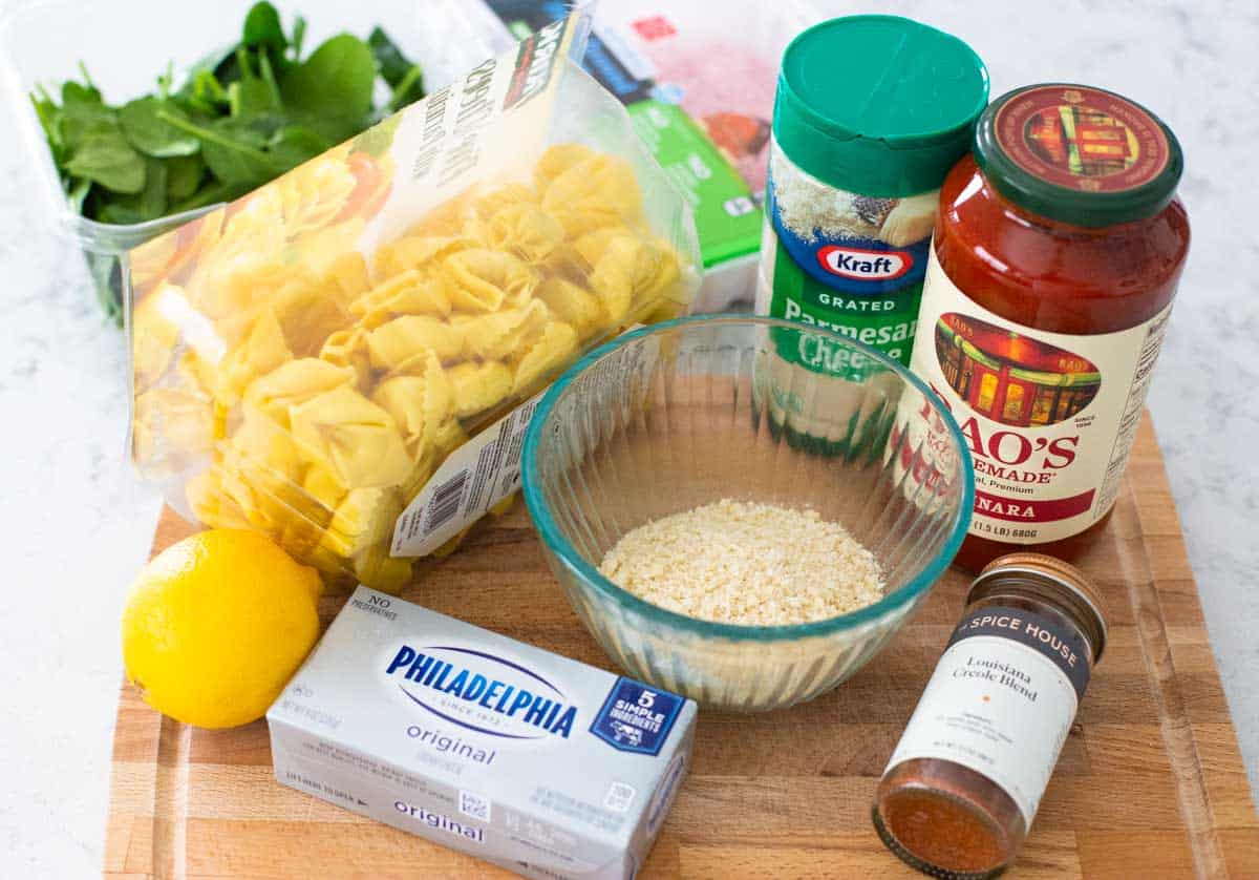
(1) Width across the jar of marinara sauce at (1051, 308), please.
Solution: Best guess: 0.079 meters.
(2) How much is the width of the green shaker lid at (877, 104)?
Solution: Approximately 0.071 meters.
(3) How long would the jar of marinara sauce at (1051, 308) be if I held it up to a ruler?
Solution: around 0.149 meters
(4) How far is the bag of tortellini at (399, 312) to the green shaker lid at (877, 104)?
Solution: They're about 0.175 meters apart.
